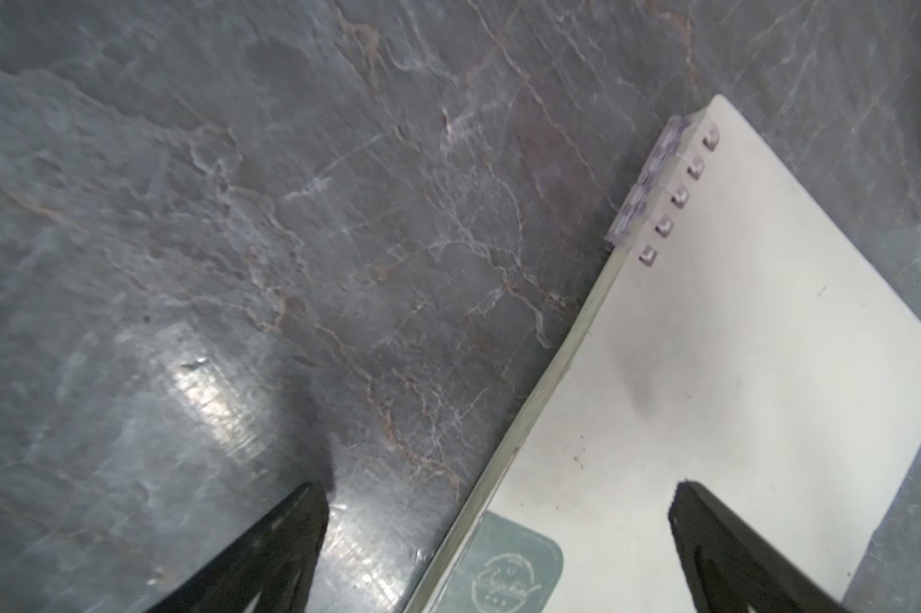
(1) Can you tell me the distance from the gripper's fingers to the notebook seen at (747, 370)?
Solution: Around 10 centimeters.
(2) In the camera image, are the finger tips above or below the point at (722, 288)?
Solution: Below.
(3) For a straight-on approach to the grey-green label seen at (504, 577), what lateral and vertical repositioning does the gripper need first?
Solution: Right 0 centimeters; down 3 centimeters.
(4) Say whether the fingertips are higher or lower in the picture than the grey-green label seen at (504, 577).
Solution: Higher.
